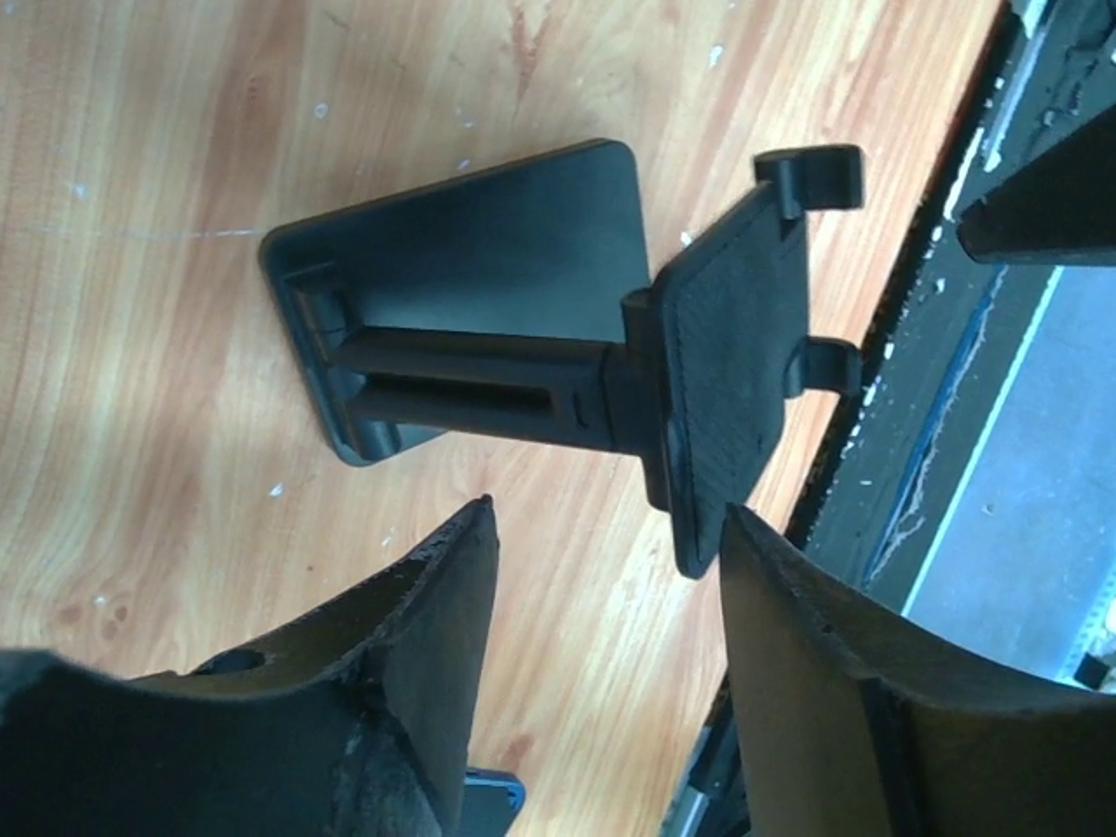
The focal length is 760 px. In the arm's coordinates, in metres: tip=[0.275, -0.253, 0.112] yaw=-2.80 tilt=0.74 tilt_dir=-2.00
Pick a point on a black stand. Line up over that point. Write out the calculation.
Black stand: at (445, 286)
Where the gripper would land: (531, 454)
Offset right in the picture ~ 0.005 m, ignoring height (the point only appears left of the landing spot because of the viewpoint)
Offset up in the picture ~ 0.028 m
Picture right, in the arm's axes = (cos(yaw), sin(yaw)) = (cos(-2.80), sin(-2.80)) = (-0.942, -0.335)
Picture up, in the arm's axes = (-sin(yaw), cos(yaw)) = (0.335, -0.942)
Move = offset right * picture right + offset up * picture up = 0.005 * (-0.942, -0.335) + 0.028 * (0.335, -0.942) = (0.005, -0.028) m
New position = tip + move = (0.275, -0.253) + (0.005, -0.028) = (0.280, -0.281) m
Distance to move = sqrt(0.005**2 + (-0.028)**2) = 0.028 m
Already lined up (within 0.02 m)? 0.028 >= 0.02, so no
